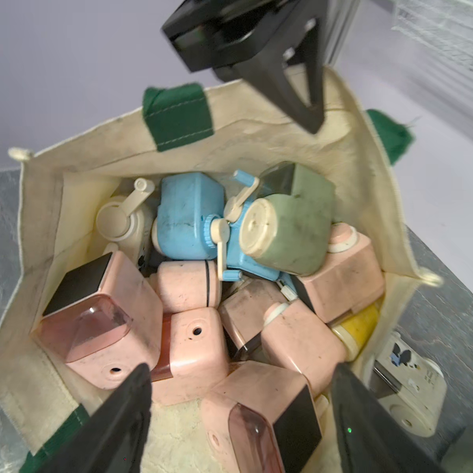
Input: Which way, left or right, should the pale green sharpener at 285,232 be dragged across the image to reach the pink pencil sharpener at 193,365?
Output: left
Input: Relative to where the pink pencil sharpener at 193,365 is in the frame, is the pale green sharpener at 285,232 up or down?
Output: up
